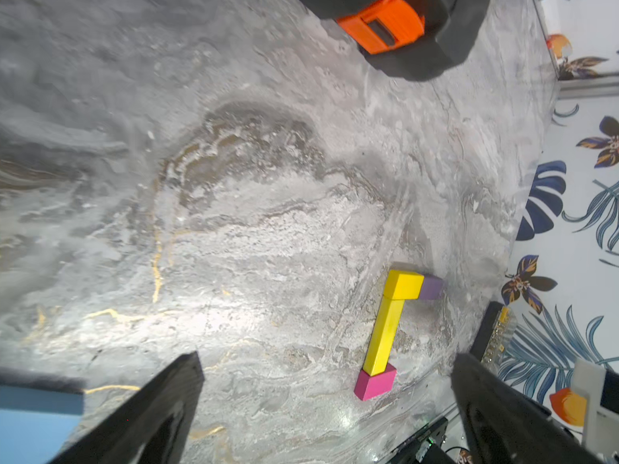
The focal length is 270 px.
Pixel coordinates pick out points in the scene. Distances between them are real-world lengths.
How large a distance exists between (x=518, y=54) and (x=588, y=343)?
0.579m

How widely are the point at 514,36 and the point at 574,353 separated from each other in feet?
2.049

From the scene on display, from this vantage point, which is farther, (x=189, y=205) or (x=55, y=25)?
(x=189, y=205)

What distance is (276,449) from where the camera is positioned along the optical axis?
0.882ft

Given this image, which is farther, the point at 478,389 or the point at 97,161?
the point at 97,161

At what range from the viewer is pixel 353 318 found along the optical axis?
29.2 centimetres

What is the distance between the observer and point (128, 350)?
0.546 feet

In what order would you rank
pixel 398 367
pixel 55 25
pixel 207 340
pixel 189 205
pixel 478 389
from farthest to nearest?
pixel 398 367
pixel 207 340
pixel 189 205
pixel 55 25
pixel 478 389

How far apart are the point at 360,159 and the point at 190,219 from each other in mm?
150

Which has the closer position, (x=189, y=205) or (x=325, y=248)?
(x=189, y=205)

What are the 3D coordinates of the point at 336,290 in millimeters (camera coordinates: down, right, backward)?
(53, 28, -265)

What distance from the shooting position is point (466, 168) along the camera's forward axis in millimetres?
371

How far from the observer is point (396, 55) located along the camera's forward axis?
18.1 cm

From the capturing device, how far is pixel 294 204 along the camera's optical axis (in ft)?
0.691

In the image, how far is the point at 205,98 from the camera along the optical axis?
156 mm

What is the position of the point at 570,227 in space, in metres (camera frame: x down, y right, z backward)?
(-0.010, 0.614, -0.587)

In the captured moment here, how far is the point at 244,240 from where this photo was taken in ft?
0.632

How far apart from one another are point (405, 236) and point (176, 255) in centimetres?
24.7

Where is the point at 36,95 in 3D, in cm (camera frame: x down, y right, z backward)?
(-5.5, -11.6, -11.9)

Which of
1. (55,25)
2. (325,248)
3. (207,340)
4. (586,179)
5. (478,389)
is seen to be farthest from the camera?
(586,179)

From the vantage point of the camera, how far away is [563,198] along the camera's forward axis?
601 millimetres

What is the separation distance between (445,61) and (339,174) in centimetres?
10.8

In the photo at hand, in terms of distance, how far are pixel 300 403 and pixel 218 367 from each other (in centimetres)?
11.0
